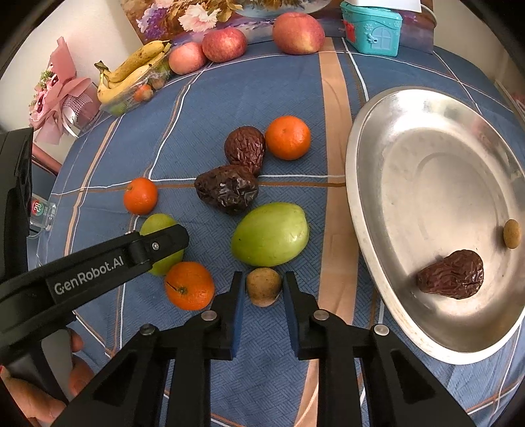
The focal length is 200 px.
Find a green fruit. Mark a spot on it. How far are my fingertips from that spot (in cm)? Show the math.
Where the fingertips would meet: at (263, 281), depth ≈ 12.9 cm
Green fruit: at (270, 236), depth ≈ 11.3 cm
Ahead = object depth − fingertip depth = 11.3 − 12.9 = -1.6 cm
Right of the fingertips ≈ 0.4 cm
Down from the fingertips ≈ -3.1 cm
Total distance = √(ahead² + right² + down²) = √((-1.6)² + 0.4² + (-3.1)²) = 3.5 cm
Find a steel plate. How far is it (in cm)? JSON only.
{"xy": [422, 144], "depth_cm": 12.7}
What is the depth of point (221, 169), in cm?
13.4
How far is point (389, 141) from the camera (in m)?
0.133
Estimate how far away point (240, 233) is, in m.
0.122
